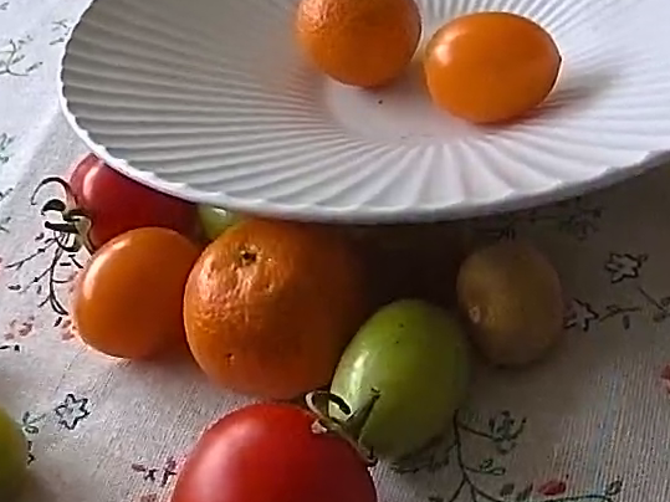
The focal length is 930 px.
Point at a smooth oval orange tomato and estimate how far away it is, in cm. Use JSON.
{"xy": [487, 63], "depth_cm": 23.4}
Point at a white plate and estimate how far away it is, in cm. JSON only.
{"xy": [666, 6], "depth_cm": 23.7}
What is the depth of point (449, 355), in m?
0.187
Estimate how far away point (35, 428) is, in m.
0.228
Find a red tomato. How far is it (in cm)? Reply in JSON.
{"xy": [274, 501], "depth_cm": 16.3}
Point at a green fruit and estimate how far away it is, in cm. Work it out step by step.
Position in the image: (404, 372)
Edges: (345, 349), (459, 405)
Size in the image = √((459 - 345)² + (405 - 349)²) = 127 px
True size ≈ 2.6 cm
Depth = focal length · true size / size in the image = 930 · 2.6 / 127 = 19.0 cm
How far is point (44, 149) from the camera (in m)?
0.306
